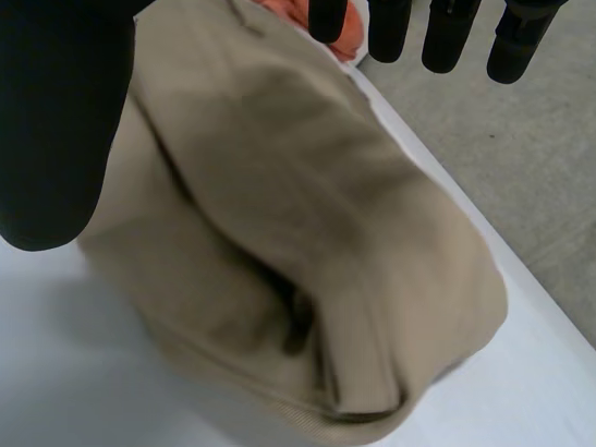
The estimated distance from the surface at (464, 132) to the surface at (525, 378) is 56 cm.
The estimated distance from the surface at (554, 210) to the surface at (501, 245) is 10 cm.
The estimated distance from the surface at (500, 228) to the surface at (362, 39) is 45 cm.
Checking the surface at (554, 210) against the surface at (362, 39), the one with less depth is the surface at (554, 210).
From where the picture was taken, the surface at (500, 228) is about 71 cm away.
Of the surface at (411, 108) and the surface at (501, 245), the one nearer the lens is the surface at (501, 245).
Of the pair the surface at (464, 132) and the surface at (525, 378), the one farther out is the surface at (464, 132).
